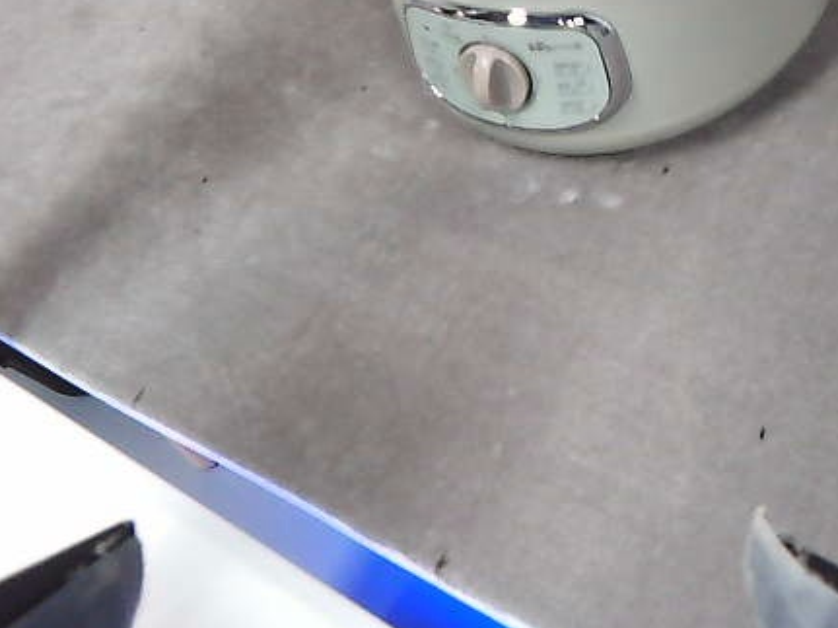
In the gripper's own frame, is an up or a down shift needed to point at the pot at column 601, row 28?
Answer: up
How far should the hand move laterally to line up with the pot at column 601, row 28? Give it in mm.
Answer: 63 mm right
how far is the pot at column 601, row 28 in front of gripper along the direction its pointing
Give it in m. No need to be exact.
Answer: 0.31 m
